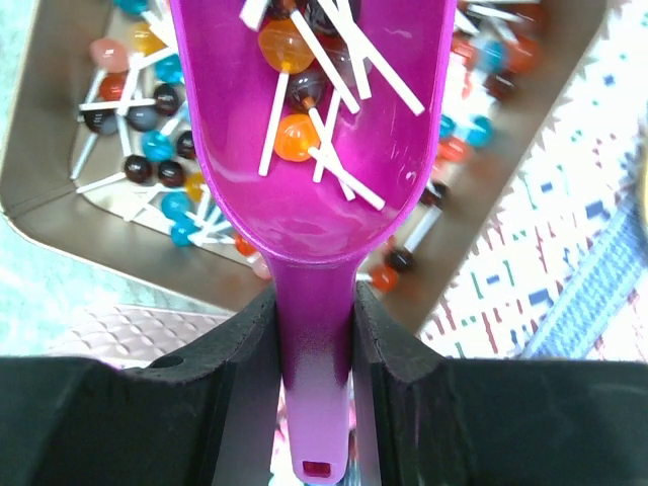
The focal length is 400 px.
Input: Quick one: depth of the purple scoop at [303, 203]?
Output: 12.0 centimetres
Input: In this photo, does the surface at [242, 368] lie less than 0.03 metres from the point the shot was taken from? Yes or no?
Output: No
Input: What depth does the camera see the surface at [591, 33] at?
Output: 14.5 centimetres
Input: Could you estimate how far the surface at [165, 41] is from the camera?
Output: 17.3 centimetres
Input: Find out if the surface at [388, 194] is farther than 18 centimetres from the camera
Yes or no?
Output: No
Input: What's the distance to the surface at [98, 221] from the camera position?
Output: 19.1 centimetres
